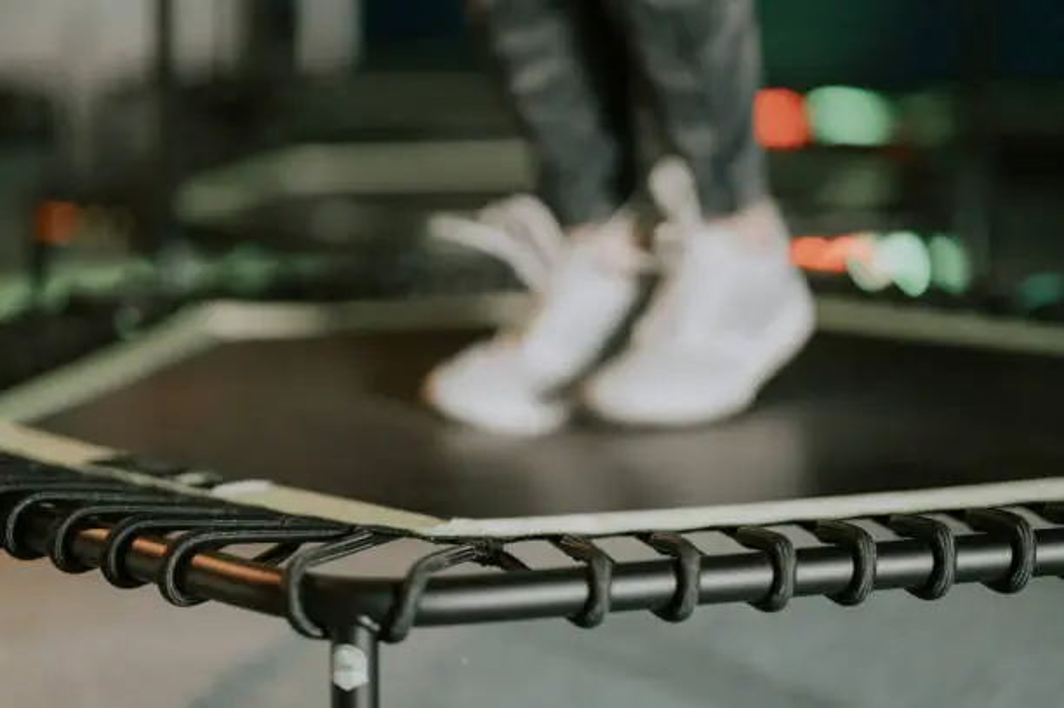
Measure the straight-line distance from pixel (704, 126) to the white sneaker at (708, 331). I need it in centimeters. 17.1 cm
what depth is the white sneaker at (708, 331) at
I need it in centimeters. 201.0 cm
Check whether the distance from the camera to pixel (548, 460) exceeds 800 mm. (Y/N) Y
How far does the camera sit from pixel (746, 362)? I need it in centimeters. 203.8 cm
